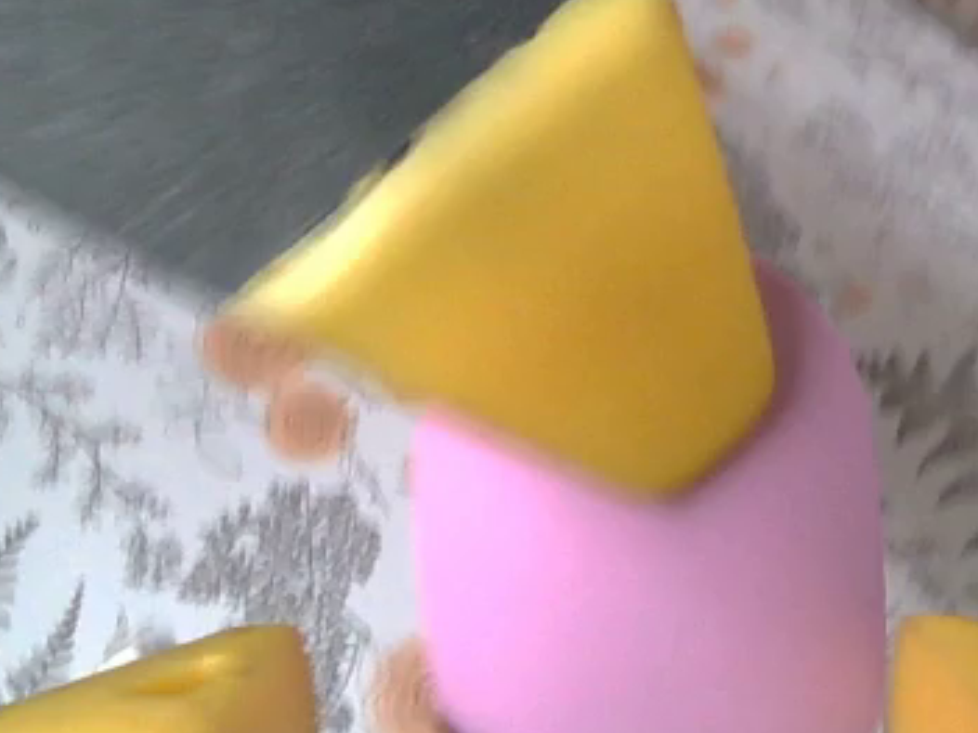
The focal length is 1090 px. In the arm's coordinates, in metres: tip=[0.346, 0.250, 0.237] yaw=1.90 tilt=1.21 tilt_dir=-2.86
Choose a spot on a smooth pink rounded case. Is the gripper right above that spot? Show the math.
Smooth pink rounded case: pixel (658, 664)
Where the gripper would land: (604, 673)
Offset right in the image ≈ 0.004 m
Offset up in the image ≈ -0.001 m
Image right, in the arm's axes = (cos(yaw), sin(yaw)) = (cos(1.90), sin(1.90)) = (-0.323, 0.946)
Image up, in the arm's axes = (-sin(yaw), cos(yaw)) = (-0.946, -0.323)
Move = offset right × image right + offset up × image up = 0.004 × (-0.323, 0.946) + (-0.001) × (-0.946, -0.323) = (0.000, 0.004) m
Goal = tip + move = (0.346, 0.250) + (0.000, 0.004) = (0.346, 0.254) m
Length of the move = √(0.000² + 0.004²) = 0.004 m
Lined up (within 0.02 m)? 0.004 < 0.02, so yes
